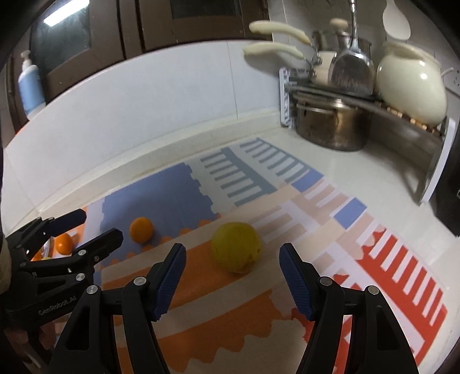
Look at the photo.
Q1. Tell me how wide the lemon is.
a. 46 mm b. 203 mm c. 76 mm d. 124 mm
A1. a.

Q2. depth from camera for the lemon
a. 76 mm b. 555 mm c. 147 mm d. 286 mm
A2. c.

